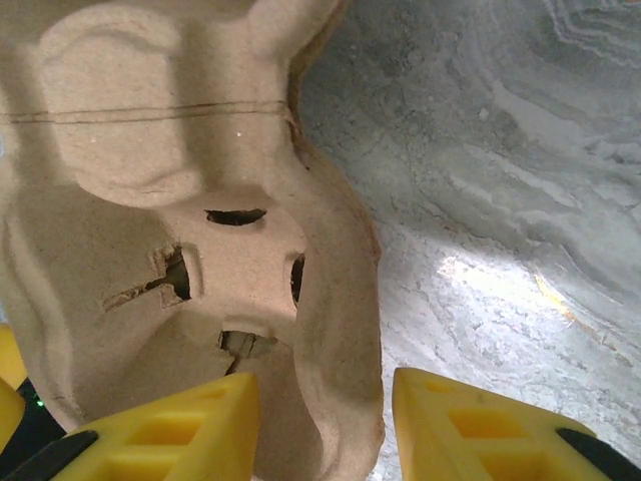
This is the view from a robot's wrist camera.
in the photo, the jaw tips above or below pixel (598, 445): Above.
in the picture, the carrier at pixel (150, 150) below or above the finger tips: Above.
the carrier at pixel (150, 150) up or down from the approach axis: Up.
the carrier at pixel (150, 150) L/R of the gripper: Left.
